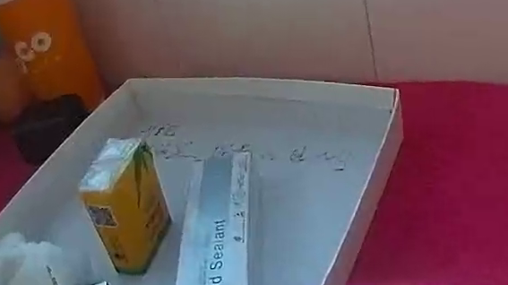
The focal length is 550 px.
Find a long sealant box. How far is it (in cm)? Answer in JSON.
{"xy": [226, 227], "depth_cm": 32.3}
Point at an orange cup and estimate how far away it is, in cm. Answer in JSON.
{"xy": [40, 37], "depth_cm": 42.9}
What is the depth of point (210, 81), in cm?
43.9
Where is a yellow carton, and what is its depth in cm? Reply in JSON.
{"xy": [122, 203], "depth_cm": 31.1}
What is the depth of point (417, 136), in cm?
40.7
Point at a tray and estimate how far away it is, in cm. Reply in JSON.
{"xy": [386, 145], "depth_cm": 35.2}
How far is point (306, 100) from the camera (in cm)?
41.6
